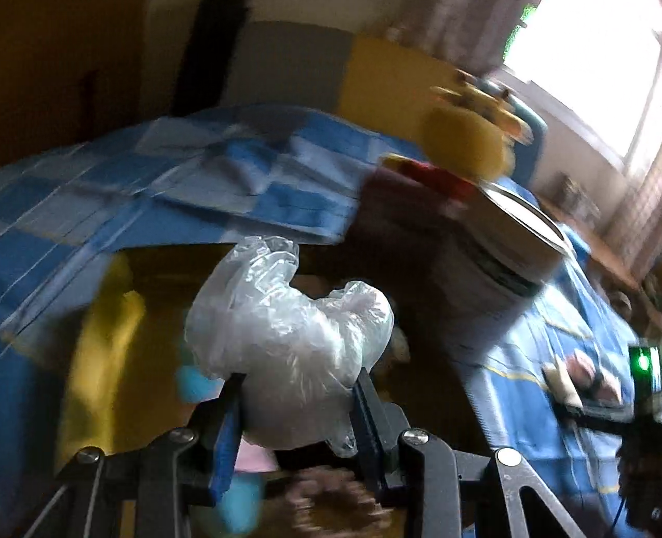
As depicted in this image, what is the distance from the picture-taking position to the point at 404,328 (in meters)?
0.302

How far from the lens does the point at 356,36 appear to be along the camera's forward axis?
2.692 feet

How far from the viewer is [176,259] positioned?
28.2cm

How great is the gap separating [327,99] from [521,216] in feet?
2.609

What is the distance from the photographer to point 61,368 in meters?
0.188

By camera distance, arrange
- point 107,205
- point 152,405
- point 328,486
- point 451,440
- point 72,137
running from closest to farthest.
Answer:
point 328,486
point 152,405
point 451,440
point 107,205
point 72,137

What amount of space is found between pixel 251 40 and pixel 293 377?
1084mm

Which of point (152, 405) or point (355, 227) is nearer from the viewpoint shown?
point (152, 405)

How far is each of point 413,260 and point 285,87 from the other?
2.602ft

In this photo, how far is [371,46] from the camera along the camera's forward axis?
0.831 metres

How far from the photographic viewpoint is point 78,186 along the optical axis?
0.399 meters

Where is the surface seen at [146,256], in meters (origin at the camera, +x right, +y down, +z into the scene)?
(-0.174, -0.014, 0.267)

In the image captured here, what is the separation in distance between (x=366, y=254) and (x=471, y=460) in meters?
0.291

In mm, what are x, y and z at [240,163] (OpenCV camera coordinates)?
(-156, -189, 531)

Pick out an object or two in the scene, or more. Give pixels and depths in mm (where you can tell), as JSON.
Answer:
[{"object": "brown-yellow container", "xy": [175, 303], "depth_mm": 280}, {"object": "pink scrunchie", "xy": [341, 510], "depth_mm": 165}, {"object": "crumpled clear plastic bag", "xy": [289, 328]}, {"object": "window", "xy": [601, 58]}]

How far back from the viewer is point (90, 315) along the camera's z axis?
0.185 meters

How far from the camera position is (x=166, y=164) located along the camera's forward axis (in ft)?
1.676

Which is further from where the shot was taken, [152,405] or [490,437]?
[490,437]
